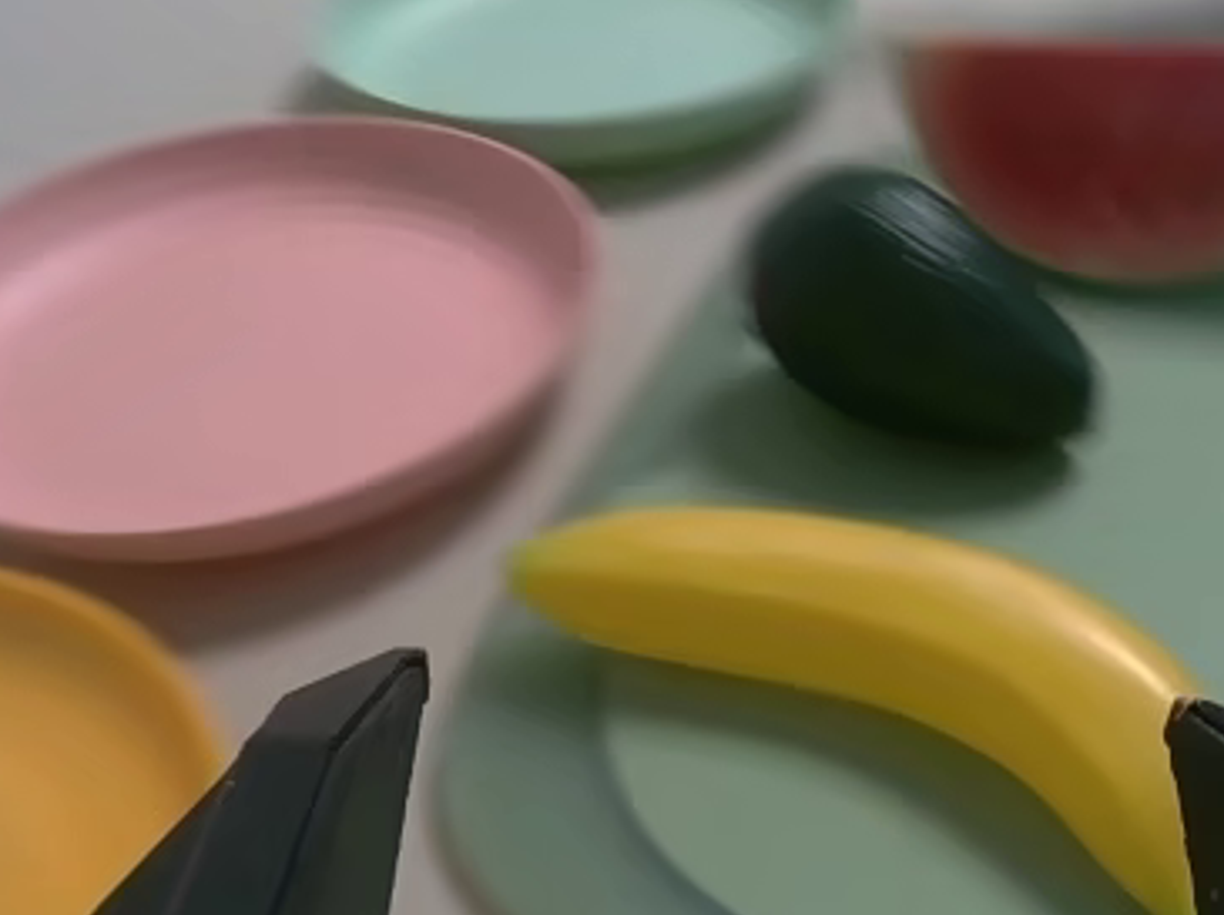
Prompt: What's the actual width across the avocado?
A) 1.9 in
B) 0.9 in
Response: A

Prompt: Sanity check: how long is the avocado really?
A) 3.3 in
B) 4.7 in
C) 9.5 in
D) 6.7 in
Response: A

